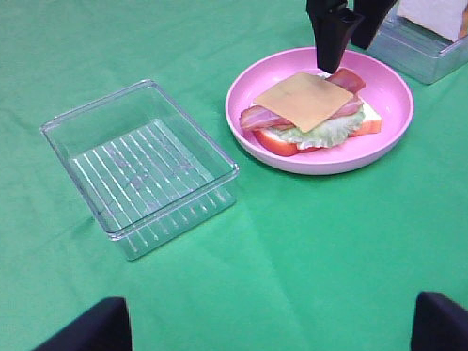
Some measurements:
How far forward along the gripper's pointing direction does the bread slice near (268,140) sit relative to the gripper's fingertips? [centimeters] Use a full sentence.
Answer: In the gripper's forward direction, the gap from the tips to the bread slice near (268,140) measures 39.3 centimeters.
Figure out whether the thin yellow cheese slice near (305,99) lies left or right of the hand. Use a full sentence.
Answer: To center on the thin yellow cheese slice near (305,99), the arm must translate right.
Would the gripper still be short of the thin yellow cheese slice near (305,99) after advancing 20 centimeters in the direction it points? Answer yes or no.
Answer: yes
